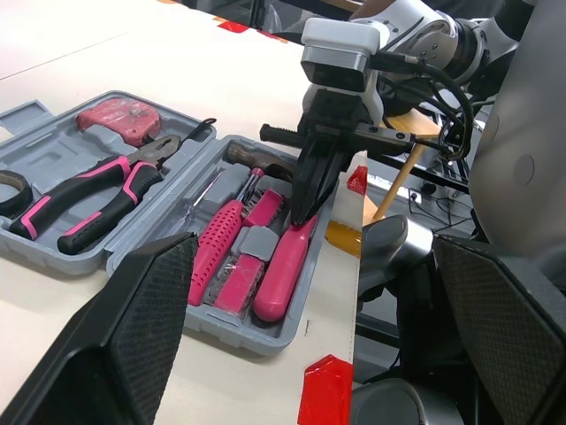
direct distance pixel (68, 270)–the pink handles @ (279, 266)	5.1 in
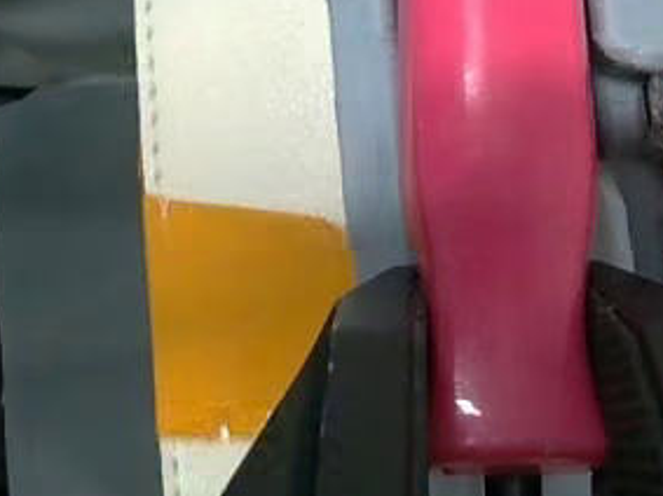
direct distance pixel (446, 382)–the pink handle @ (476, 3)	1.5 in
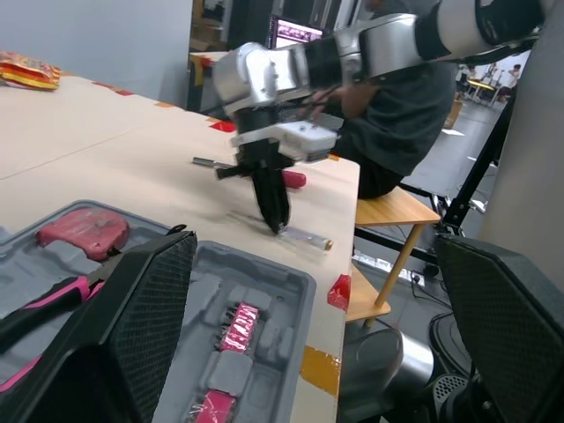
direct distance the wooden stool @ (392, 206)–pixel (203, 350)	37.3 in
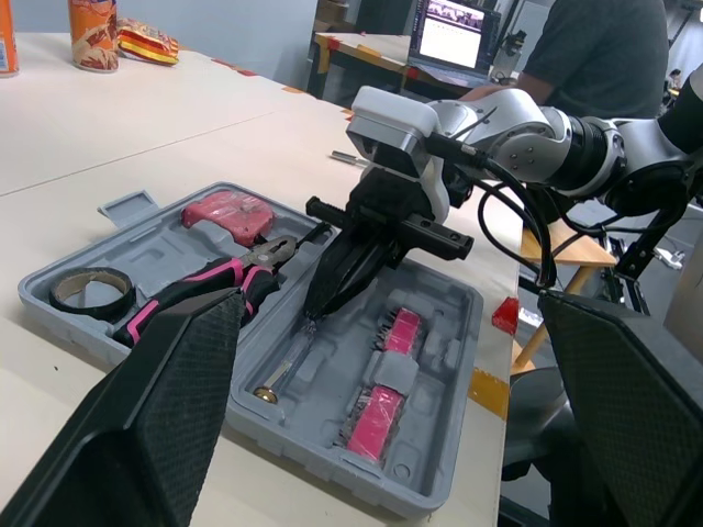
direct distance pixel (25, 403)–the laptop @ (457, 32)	63.8 in
